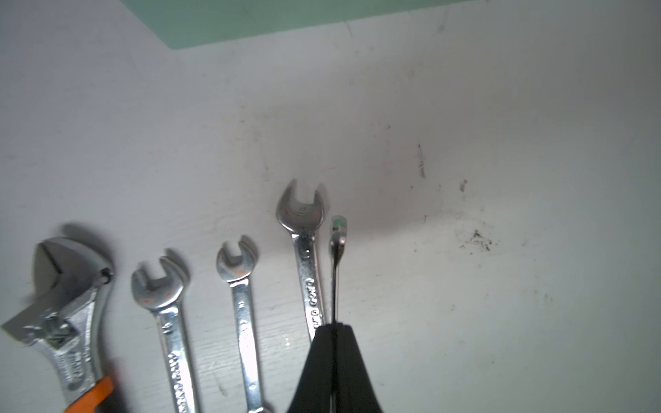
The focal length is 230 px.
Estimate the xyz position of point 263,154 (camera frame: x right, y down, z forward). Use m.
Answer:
(-0.040, -0.030, 0.144)

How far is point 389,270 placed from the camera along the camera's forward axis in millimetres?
156

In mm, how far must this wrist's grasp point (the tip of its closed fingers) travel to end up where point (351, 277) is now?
61

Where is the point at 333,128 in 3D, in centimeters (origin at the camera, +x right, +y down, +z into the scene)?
(0.3, -4.6, 14.7)

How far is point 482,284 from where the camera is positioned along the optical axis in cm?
16.4

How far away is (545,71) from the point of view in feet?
0.524

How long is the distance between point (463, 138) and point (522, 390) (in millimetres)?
180

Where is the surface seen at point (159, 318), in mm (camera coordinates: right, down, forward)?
(-105, 65, 144)

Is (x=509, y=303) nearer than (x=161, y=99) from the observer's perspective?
No

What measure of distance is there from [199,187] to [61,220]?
8.0 cm

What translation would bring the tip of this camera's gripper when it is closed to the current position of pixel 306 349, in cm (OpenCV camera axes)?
(-1.6, 3.8, 5.8)

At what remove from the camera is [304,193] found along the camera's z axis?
0.485 ft

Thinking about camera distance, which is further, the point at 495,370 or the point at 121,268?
the point at 495,370

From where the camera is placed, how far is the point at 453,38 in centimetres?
15.2

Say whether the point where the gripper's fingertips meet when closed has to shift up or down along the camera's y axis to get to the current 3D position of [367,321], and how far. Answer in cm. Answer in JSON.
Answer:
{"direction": "down", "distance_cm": 2.2}

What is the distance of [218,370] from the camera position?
0.149 meters

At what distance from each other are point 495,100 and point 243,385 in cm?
24.4

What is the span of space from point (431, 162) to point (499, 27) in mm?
96

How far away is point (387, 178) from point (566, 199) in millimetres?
134

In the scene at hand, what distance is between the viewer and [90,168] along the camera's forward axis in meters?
0.135

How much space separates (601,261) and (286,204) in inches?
9.25

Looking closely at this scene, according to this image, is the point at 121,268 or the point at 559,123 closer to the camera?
the point at 121,268

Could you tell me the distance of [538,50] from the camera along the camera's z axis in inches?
6.24

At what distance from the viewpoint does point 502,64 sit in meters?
0.156

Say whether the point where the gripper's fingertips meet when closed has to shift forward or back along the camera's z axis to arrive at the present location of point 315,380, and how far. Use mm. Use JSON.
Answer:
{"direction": "back", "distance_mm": 30}
